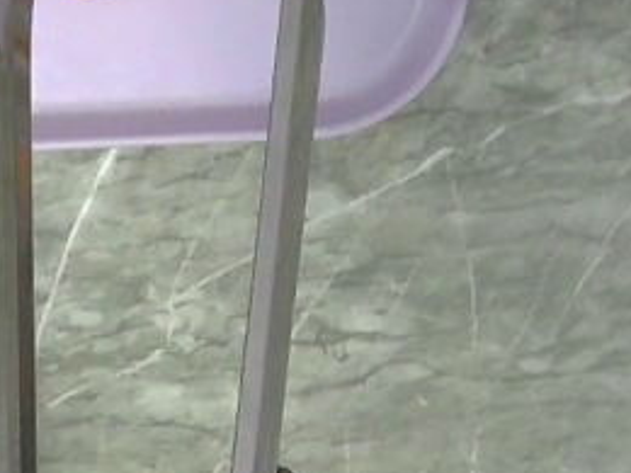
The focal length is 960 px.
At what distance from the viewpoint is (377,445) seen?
326 mm

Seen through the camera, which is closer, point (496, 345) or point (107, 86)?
point (107, 86)

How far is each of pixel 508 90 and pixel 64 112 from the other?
11.8 cm

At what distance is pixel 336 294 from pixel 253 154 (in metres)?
0.053

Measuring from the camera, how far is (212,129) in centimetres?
25.5

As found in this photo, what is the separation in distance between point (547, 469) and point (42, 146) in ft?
0.666

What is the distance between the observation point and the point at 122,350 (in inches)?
11.81

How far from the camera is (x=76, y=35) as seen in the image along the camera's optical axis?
9.76 inches

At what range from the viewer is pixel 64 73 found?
0.252 meters

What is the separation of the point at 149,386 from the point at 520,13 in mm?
155

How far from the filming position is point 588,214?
0.950 feet

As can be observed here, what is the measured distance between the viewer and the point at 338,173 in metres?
0.277

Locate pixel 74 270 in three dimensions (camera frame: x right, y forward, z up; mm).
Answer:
(-73, 285, -10)

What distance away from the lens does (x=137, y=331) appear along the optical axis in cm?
29.7

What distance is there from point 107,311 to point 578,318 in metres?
0.144

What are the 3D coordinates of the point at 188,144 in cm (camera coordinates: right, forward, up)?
(-3.6, 26.9, 2.5)

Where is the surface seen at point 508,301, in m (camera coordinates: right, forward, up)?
(0.057, 0.302, -0.021)

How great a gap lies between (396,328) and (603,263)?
62mm

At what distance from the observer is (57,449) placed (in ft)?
1.044
